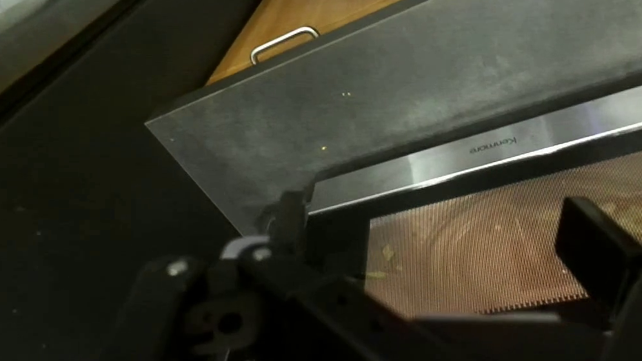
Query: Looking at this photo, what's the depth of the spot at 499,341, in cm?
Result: About 8.9 centimeters from the camera.
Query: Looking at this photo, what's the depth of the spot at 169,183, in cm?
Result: About 62.3 centimeters from the camera.
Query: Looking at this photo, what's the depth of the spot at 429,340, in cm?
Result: About 7.8 centimeters from the camera.
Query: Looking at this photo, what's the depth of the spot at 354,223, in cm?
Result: About 52.1 centimeters from the camera.
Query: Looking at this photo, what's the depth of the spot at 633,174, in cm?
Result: About 39.0 centimeters from the camera.
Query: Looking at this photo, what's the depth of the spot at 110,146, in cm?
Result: About 55.6 centimeters from the camera.
